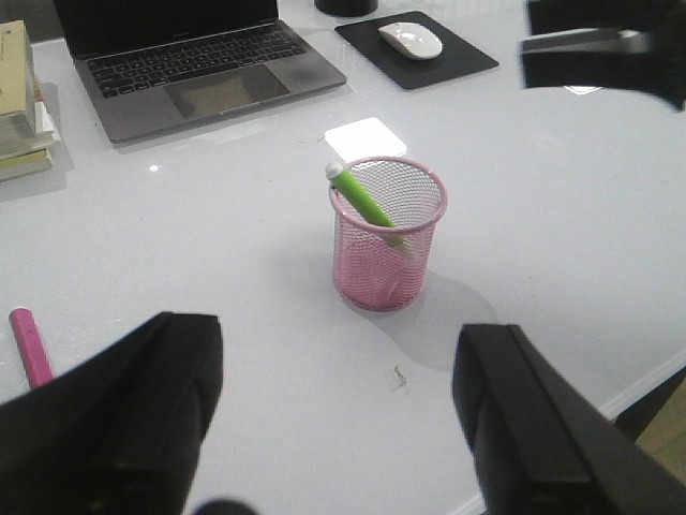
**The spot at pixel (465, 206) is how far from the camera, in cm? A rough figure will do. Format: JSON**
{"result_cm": 54}

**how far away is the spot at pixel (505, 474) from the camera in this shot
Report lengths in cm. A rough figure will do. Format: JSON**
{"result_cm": 8}

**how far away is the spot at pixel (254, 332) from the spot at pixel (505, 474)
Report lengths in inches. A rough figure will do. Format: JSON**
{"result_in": 14}

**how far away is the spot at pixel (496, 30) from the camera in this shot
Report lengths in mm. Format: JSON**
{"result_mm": 832}

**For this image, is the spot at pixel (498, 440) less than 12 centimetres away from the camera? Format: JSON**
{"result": true}

